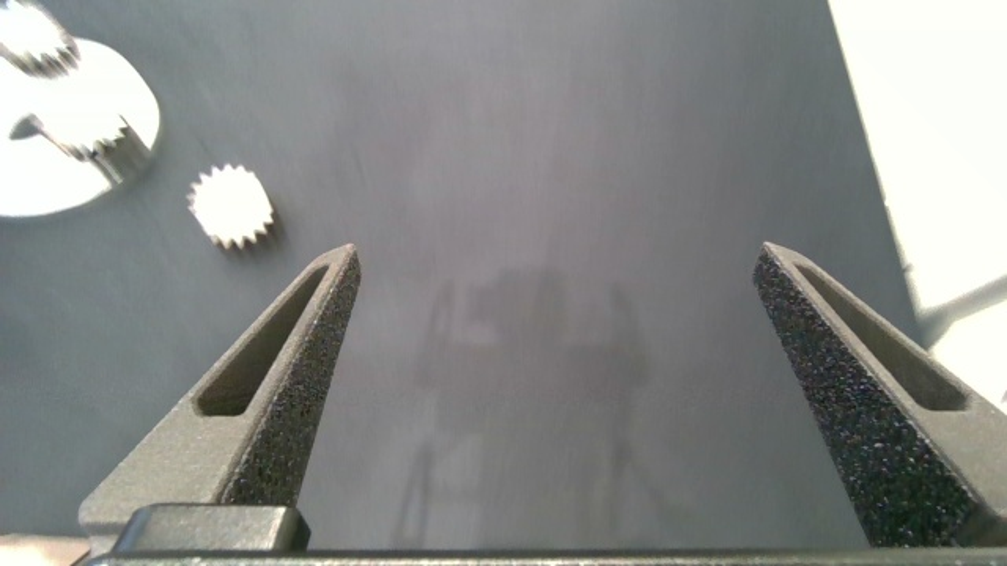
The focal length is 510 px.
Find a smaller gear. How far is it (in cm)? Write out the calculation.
Position in the image: (228, 202)
Edge pixels: (202, 225), (262, 185)
Span in the image = sqrt((262 - 202)**2 + (225 - 185)**2) = 72 px
Physical span ~ 4.1 cm
Depth = focal length * physical span / span in the image = 510 * 4.1 / 72 = 29.0 cm
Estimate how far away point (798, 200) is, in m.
0.353
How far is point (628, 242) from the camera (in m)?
0.332
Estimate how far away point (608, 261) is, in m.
0.326
